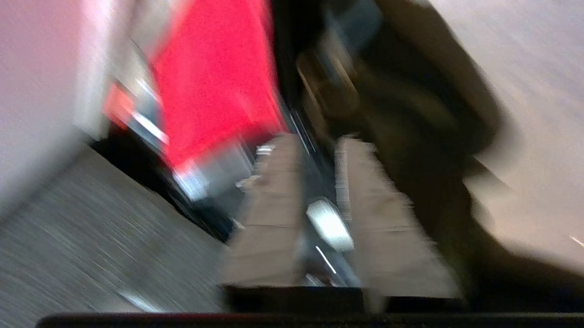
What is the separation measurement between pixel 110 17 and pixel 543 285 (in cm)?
69.0

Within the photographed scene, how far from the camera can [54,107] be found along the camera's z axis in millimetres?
430

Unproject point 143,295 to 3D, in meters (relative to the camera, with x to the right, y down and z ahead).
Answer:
(-0.341, 0.296, 0.664)

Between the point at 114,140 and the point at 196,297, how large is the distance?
1.395 feet

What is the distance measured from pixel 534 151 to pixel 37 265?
2.596ft

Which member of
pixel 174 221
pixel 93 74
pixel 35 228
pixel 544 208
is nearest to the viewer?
pixel 544 208

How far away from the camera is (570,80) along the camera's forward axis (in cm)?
23.2

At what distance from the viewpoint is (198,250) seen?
2.468ft

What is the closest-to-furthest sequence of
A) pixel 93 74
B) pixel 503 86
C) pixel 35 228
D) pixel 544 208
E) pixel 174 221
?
pixel 503 86 → pixel 544 208 → pixel 93 74 → pixel 35 228 → pixel 174 221

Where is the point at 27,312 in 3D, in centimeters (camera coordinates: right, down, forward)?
(-48.3, 26.7, 53.0)

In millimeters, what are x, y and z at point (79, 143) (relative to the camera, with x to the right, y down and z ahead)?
(-452, -46, 617)

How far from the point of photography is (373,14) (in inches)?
10.29

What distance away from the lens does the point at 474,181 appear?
356 millimetres

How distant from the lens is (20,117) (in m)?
0.373

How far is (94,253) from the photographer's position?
0.598 m

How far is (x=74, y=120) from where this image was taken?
0.541 metres

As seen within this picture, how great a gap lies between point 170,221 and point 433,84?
0.661m

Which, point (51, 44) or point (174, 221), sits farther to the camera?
point (174, 221)

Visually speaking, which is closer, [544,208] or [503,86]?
[503,86]

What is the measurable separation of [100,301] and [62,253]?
122mm

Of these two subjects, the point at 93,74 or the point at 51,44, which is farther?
the point at 93,74

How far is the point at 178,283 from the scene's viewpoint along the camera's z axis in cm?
70.9

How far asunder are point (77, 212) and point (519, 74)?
739 millimetres
